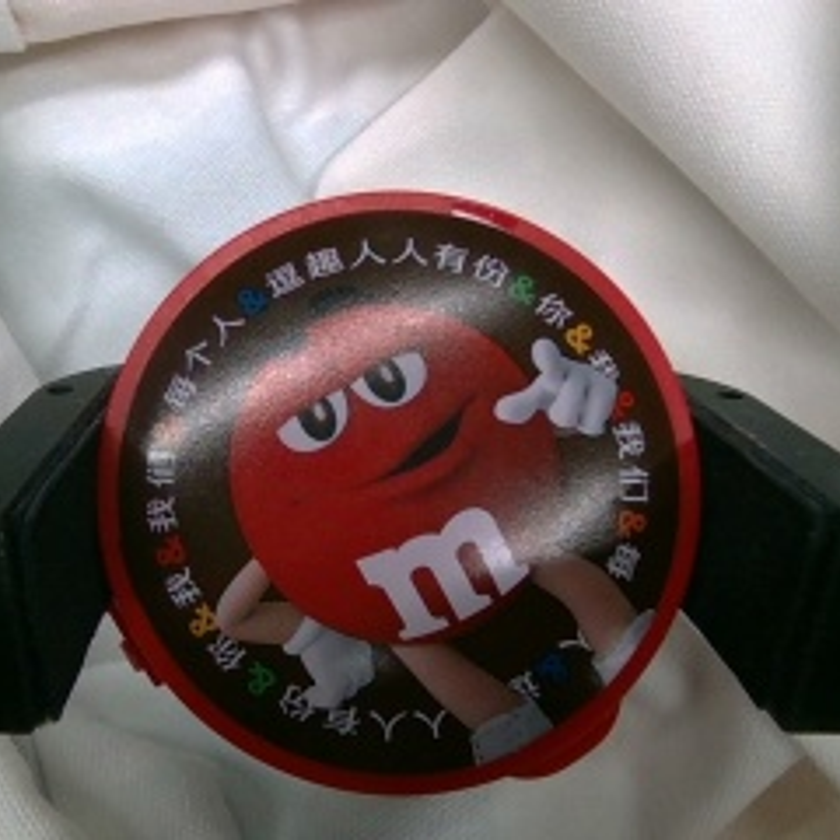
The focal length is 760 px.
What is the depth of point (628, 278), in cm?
14.8
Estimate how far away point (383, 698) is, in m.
0.073
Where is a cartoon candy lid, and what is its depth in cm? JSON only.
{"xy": [400, 453], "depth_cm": 7.4}
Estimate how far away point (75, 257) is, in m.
0.165
